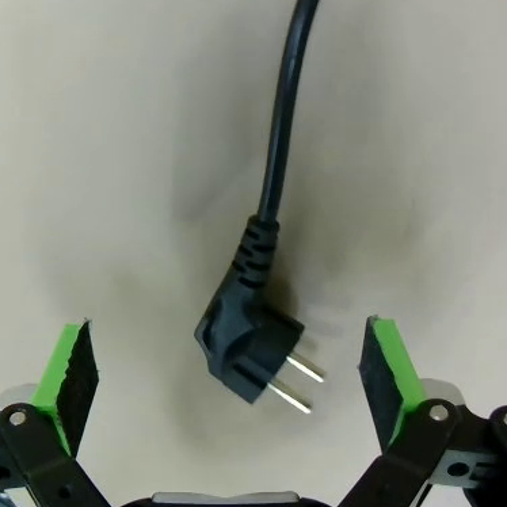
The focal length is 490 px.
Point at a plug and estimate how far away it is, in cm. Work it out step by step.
Location: (247, 339)
Opposite edges: (197, 338), (282, 314)
Apparent span = √((282 − 197)² + (338 − 314)²) = 88 px
Real span ≈ 3.2 cm
Depth = focal length × real span / apparent span = 490 × 3.2 / 88 = 17.8 cm
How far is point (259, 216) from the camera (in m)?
0.164
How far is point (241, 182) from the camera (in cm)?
18.3
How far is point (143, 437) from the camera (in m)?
0.211
